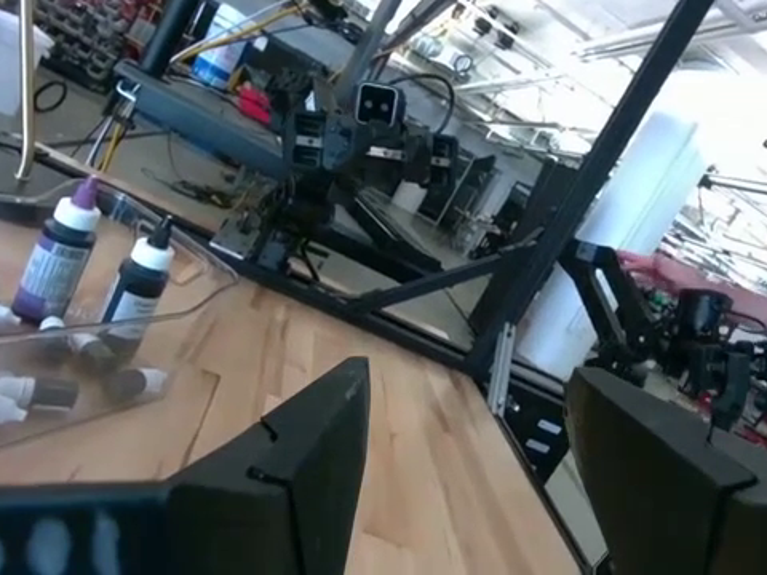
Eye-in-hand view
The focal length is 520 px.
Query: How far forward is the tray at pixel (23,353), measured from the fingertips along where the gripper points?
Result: roughly 15.4 cm
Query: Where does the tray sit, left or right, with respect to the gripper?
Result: left
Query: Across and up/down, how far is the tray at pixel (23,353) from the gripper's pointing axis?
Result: left 23.1 cm; down 7.1 cm
